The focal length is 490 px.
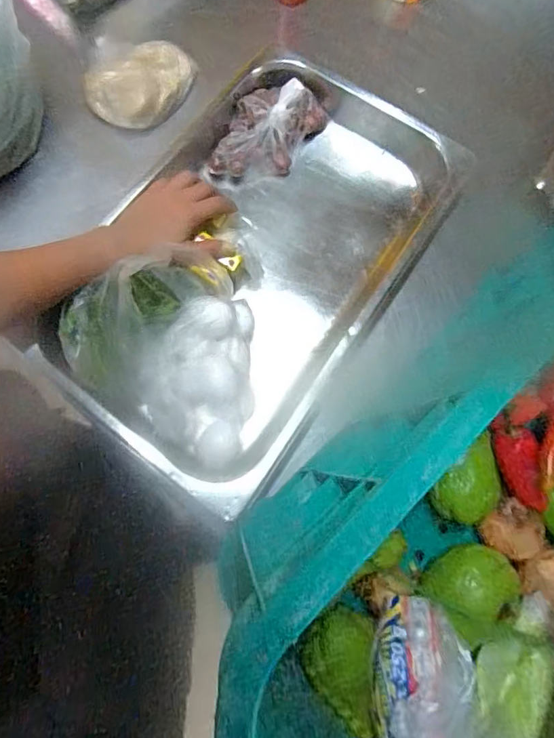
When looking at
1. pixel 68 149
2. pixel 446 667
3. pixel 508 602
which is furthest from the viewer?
pixel 68 149

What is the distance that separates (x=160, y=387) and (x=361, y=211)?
337 millimetres

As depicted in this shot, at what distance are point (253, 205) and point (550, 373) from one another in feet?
1.23

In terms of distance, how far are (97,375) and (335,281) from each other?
0.967 feet

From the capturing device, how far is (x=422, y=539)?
526mm

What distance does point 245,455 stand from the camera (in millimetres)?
536

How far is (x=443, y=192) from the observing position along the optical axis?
1.832 feet

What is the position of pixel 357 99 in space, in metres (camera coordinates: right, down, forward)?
(0.103, -0.357, 0.580)

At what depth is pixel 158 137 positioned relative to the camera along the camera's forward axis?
23.60 inches

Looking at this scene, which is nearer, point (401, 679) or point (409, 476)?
point (401, 679)

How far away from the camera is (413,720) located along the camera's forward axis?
0.41 meters

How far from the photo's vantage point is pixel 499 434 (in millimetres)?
513

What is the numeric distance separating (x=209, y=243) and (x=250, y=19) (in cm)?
41.3

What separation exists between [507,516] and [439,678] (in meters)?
0.15

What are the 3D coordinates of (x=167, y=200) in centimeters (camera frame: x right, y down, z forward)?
(-12.5, -19.4, 50.5)

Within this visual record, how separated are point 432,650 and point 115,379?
1.135 feet

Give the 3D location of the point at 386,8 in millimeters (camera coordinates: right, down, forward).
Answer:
(166, -554, 651)

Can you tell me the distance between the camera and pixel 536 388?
505mm

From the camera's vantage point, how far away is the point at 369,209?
605mm

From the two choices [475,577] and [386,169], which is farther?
[386,169]

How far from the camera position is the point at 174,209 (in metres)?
0.50

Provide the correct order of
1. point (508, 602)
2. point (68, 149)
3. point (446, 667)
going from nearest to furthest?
point (446, 667) < point (508, 602) < point (68, 149)
